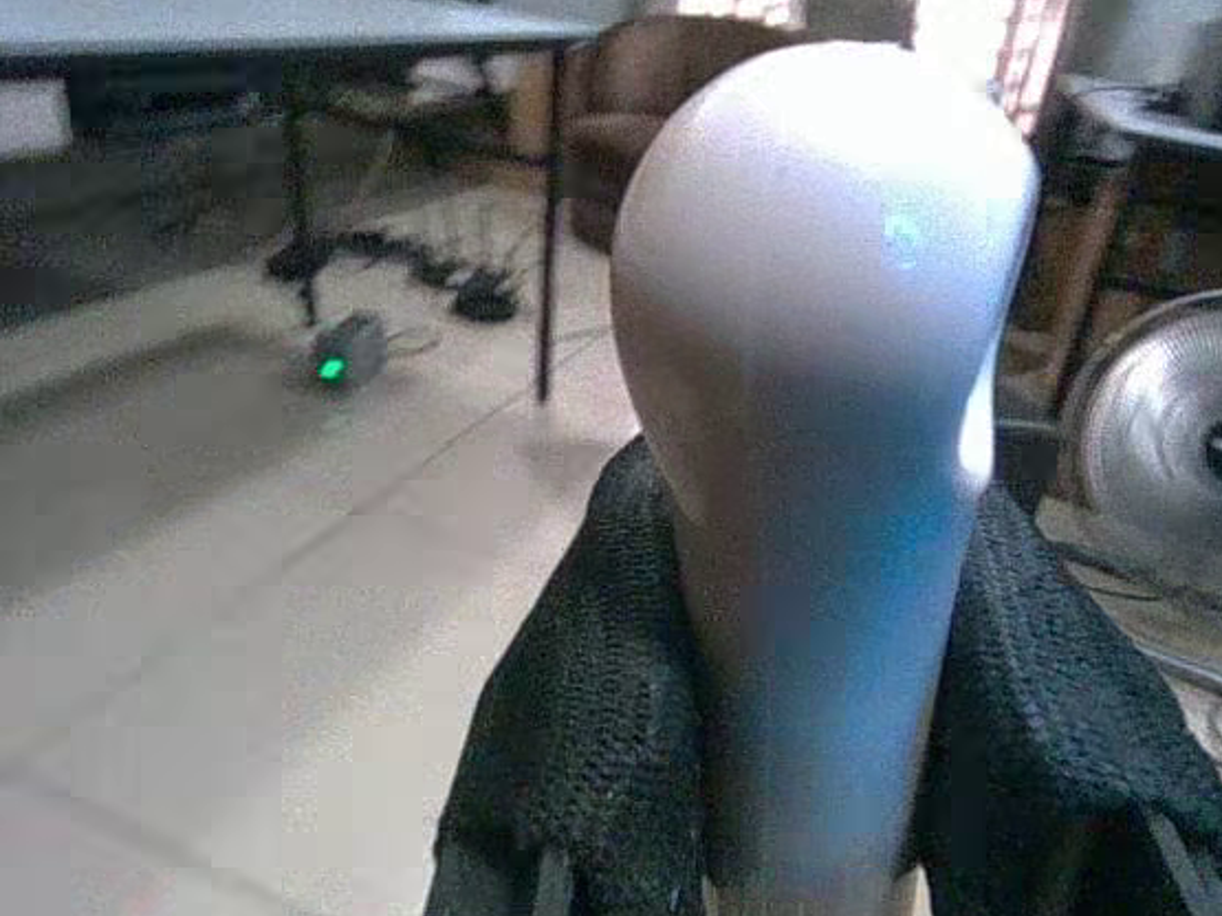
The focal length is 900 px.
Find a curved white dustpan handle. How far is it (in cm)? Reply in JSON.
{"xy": [828, 212], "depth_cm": 5.8}
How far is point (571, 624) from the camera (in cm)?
6.5
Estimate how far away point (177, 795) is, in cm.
82.8
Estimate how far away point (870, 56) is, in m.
0.07
